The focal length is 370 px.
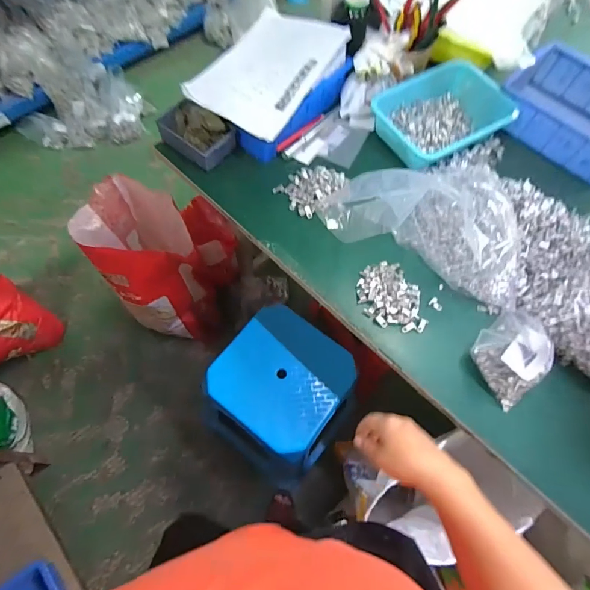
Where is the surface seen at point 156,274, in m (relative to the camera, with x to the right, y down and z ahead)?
(-0.361, -0.051, 0.937)

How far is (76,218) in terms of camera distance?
90.0 cm

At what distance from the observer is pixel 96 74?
5.283ft

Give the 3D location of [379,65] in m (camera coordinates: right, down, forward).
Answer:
(0.170, -0.467, 0.791)

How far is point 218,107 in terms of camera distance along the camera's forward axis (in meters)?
0.719

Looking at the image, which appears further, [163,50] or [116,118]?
[163,50]

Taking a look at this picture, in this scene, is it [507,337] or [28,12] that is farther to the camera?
[28,12]

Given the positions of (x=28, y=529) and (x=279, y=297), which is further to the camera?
(x=279, y=297)

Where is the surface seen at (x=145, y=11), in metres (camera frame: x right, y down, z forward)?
(-0.699, -1.311, 1.738)

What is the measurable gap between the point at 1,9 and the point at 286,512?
212.8 centimetres

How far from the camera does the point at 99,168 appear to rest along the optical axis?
168.7cm

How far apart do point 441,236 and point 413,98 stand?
1.161ft

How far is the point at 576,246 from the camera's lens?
66.2 cm

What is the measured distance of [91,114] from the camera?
1.586 m

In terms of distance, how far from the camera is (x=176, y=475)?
3.820 ft

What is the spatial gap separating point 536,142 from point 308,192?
0.498 m

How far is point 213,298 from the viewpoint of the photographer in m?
1.254

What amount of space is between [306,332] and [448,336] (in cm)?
32.9

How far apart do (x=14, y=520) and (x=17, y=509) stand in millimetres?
28

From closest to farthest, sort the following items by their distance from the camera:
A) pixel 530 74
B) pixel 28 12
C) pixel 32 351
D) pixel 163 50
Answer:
pixel 530 74 < pixel 32 351 < pixel 28 12 < pixel 163 50

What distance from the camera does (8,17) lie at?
1.454 m

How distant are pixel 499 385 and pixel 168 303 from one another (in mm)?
885

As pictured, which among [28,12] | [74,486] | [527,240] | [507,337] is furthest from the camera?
[28,12]
